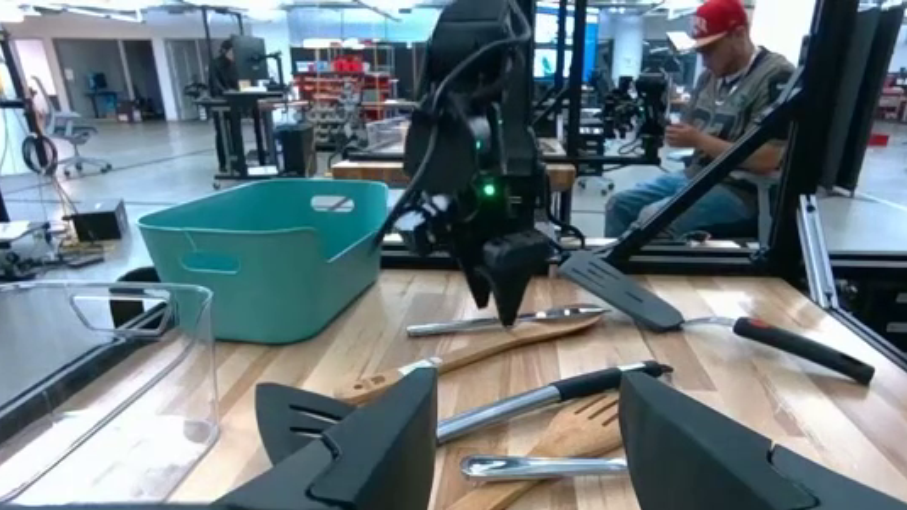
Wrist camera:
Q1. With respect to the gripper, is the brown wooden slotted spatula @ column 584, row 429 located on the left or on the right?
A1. Right

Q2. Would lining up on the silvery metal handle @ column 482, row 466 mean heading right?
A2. No

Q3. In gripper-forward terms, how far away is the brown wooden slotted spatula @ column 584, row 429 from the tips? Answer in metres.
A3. 0.246m

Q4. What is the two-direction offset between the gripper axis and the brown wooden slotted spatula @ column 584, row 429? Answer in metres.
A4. 0.061m to the right / 0.160m down

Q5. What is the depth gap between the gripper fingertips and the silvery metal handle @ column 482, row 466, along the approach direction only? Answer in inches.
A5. 7.9in

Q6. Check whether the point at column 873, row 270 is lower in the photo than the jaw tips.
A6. No

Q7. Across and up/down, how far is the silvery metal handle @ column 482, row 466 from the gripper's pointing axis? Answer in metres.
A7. 0.012m to the left / 0.159m down

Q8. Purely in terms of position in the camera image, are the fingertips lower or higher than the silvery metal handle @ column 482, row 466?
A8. Higher

